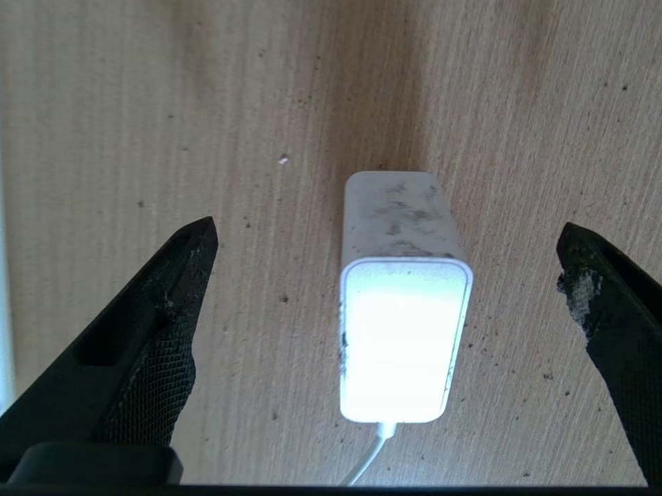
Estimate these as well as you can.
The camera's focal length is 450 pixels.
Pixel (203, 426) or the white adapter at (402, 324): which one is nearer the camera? The white adapter at (402, 324).
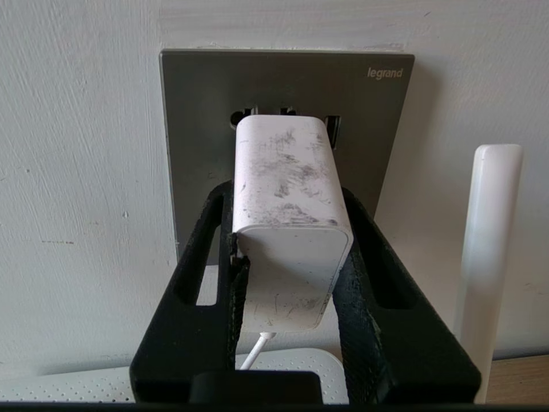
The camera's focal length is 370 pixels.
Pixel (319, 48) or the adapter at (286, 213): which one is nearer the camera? The adapter at (286, 213).
